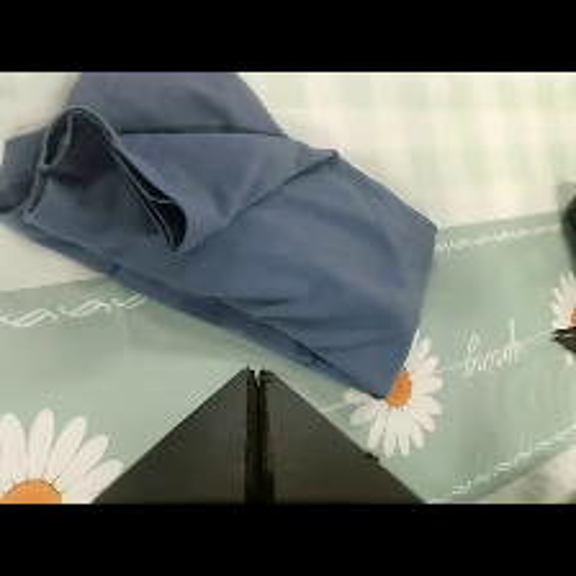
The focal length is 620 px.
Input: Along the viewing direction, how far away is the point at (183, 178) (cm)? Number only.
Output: 42.0
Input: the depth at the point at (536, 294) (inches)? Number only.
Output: 26.5
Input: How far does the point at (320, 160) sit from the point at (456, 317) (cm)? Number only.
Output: 21.0
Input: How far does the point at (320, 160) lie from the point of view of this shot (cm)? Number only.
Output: 51.0
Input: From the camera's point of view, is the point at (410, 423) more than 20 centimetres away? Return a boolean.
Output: true
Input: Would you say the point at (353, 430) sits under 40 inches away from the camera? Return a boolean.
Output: true
